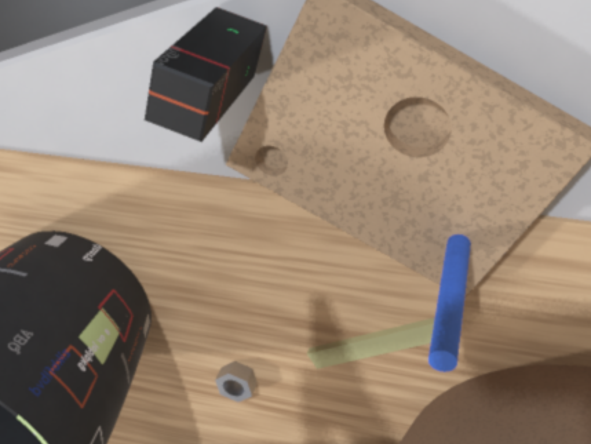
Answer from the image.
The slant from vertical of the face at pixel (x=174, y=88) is 90°.
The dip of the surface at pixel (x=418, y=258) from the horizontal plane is 0°.
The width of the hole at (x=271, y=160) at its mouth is 1.2 centimeters.
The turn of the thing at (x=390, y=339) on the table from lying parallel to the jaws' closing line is 29°.
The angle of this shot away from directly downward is 38°.
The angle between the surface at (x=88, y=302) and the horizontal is 81°.
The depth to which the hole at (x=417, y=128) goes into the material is 0.7 centimeters.
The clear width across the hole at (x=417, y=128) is 2.2 centimeters.
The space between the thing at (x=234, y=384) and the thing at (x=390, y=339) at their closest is 3.3 centimeters.
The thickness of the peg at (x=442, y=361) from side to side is 0.8 centimeters.
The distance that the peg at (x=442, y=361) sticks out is 5.8 centimeters.
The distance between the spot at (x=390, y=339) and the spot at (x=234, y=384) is 8.5 centimeters.
